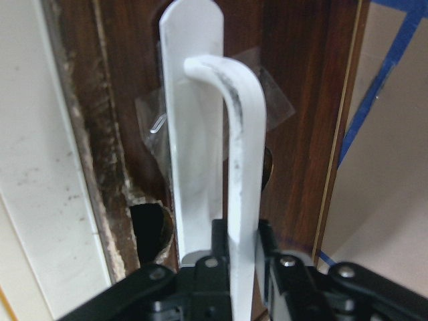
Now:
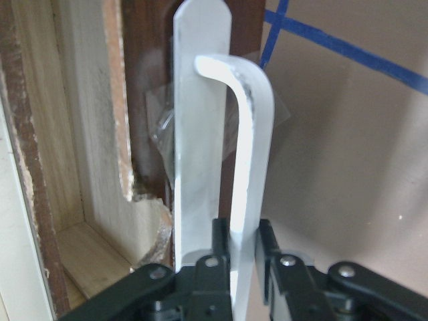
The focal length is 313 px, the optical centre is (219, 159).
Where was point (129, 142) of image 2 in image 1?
moved
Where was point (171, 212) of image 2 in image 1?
moved
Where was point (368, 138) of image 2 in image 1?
out of view
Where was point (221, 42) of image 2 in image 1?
moved
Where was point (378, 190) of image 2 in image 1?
out of view
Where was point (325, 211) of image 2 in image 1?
out of view
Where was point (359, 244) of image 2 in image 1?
out of view
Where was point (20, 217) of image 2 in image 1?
hidden
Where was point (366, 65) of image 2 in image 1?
out of view
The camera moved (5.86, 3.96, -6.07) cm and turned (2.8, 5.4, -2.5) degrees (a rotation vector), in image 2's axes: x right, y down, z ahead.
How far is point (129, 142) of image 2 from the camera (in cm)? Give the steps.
In image 1: it moved, so can't triangulate
Estimated depth ≈ 11.6 cm
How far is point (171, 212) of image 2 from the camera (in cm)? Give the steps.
In image 1: it moved, so can't triangulate
Estimated depth ≈ 14.2 cm
